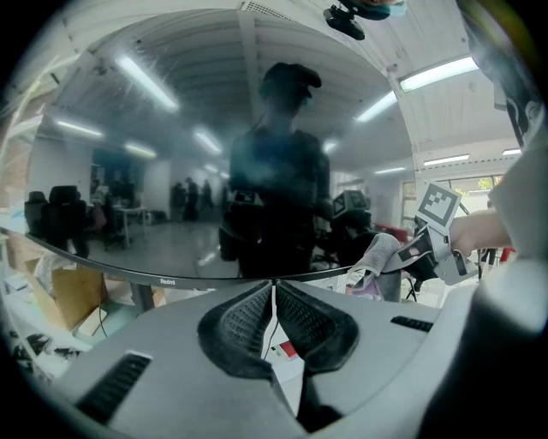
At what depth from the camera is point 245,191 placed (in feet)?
0.485

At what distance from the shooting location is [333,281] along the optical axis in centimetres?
66.4
